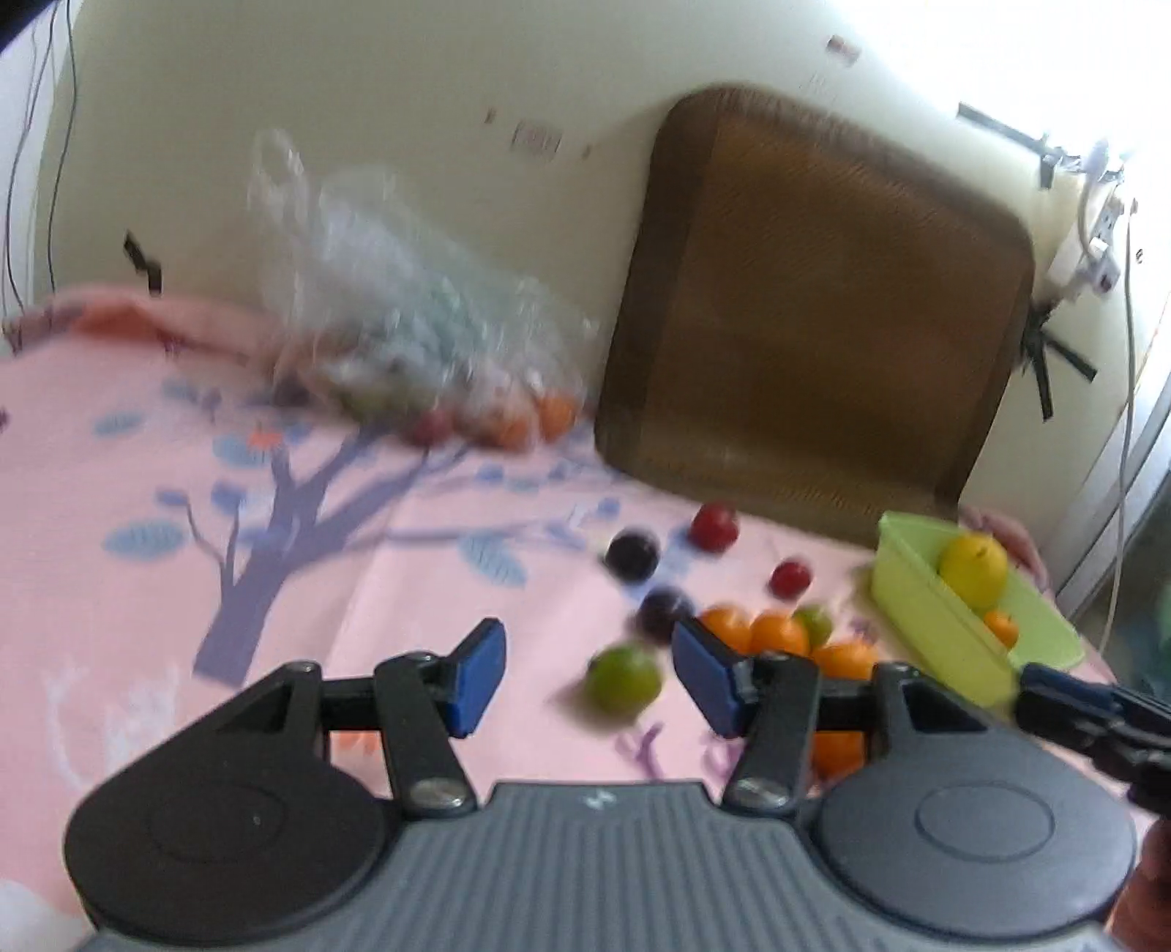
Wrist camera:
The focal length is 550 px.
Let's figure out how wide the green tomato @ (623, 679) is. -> 1.2 inches.
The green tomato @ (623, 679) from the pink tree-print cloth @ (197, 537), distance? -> 8.2 inches.
